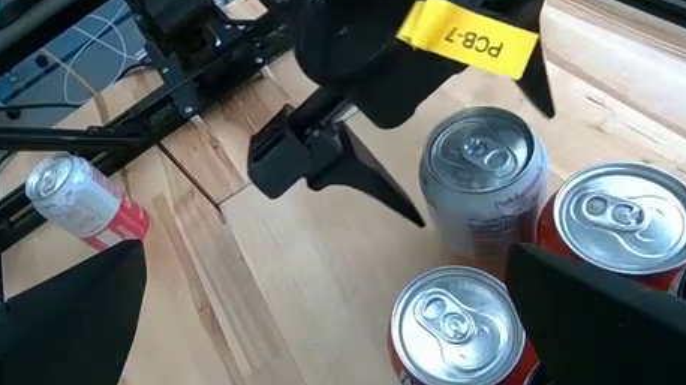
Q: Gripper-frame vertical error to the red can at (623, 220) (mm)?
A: The TCP, moving up or down in the gripper frame to center on the red can at (623, 220), needs to go 33 mm down.
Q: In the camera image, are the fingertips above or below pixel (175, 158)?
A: The fingertips appear below pixel (175, 158) in the camera image.
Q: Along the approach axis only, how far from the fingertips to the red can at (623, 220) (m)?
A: That'd be 0.089 m.
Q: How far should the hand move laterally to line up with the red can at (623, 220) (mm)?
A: 129 mm right, more or less.
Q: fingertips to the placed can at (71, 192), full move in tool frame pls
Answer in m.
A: It's 0.218 m left, 0.117 m down and 0.322 m forward in the gripper's frame.
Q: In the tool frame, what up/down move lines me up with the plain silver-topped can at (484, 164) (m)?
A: It's 0.025 m down.
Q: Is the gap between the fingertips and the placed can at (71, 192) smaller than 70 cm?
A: yes
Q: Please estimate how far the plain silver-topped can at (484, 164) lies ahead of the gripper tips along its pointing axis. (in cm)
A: Approx. 13.8 cm.
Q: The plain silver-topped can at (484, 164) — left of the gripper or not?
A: no
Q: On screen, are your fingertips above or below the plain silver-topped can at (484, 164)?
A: The fingertips appear below the plain silver-topped can at (484, 164) in the image.
